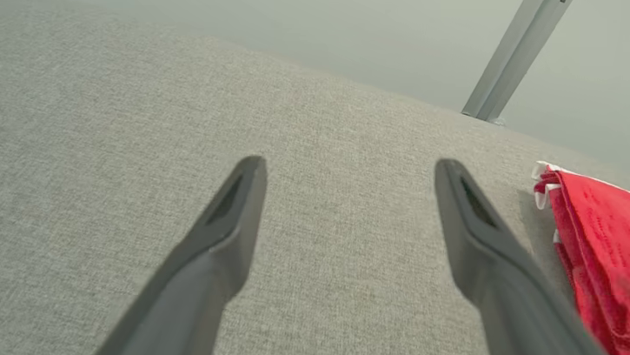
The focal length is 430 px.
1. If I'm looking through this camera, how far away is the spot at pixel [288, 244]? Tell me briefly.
Roughly 23.7 centimeters from the viewpoint.
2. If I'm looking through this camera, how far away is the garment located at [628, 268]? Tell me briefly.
Roughly 22.7 centimeters from the viewpoint.
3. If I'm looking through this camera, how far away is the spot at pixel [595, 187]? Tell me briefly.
Roughly 27.4 centimeters from the viewpoint.
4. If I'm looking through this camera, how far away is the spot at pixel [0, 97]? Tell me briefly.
Roughly 26.9 centimeters from the viewpoint.
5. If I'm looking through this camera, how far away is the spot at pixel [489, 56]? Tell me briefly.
Roughly 69.1 centimeters from the viewpoint.
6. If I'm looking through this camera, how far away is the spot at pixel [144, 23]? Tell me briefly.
Roughly 41.3 centimeters from the viewpoint.
